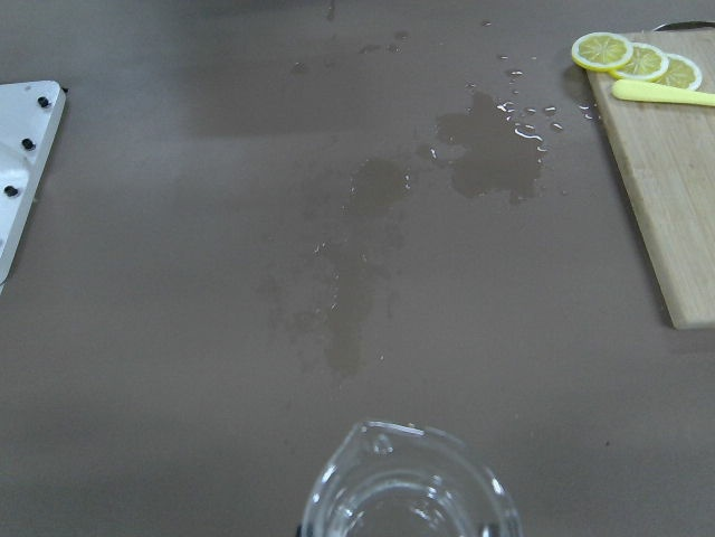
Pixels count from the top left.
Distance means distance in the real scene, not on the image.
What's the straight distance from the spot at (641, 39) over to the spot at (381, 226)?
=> It comes to 34.7 cm.
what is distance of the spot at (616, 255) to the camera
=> Close to 43.9 cm.
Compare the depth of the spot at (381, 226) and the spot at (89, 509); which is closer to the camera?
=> The spot at (89, 509) is closer to the camera.
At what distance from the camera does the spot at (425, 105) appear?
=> Looks like 54.0 cm.
